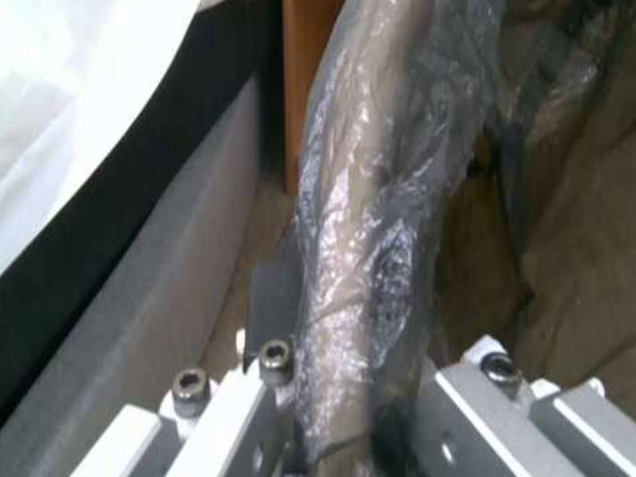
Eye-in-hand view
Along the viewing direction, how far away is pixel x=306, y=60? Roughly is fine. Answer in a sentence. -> Along the camera's viewing axis, pixel x=306, y=60 is 25 inches out.
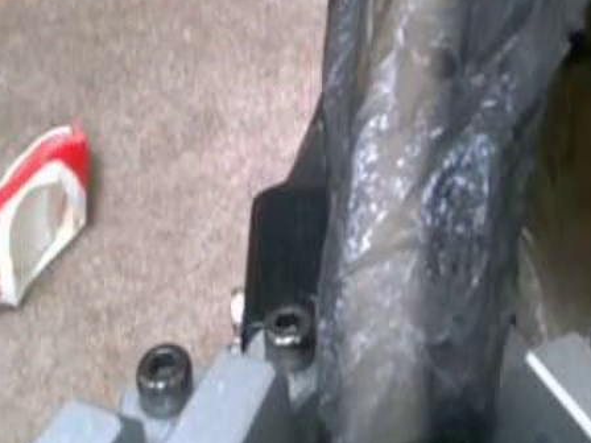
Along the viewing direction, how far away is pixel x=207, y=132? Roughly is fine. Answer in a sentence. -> Along the camera's viewing axis, pixel x=207, y=132 is 25 inches out.
